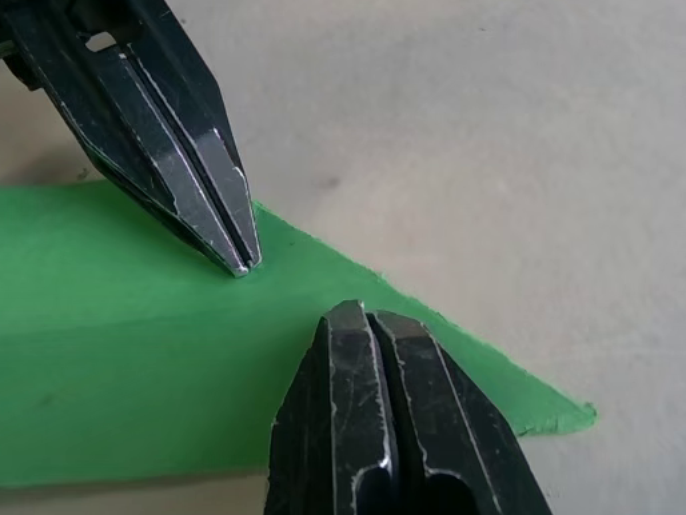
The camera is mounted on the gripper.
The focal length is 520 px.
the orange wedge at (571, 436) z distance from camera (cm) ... Orange wedge not visible.
the green wedge at (106, 328) distance to camera (cm) ... 10
